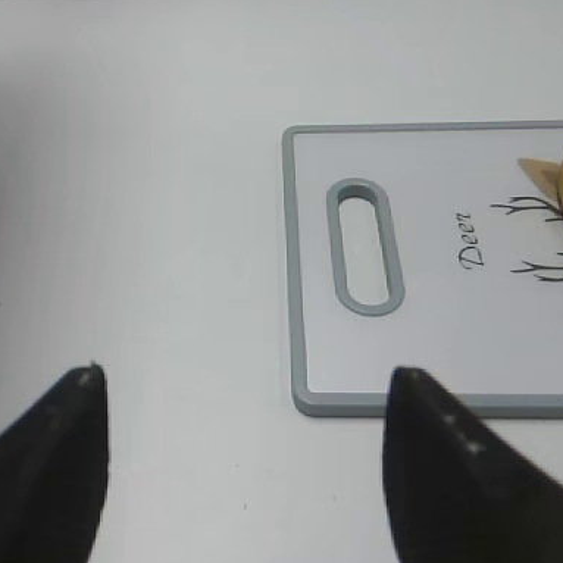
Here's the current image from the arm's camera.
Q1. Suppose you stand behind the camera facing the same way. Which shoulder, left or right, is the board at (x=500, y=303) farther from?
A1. left

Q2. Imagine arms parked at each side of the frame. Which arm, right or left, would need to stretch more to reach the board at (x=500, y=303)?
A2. left

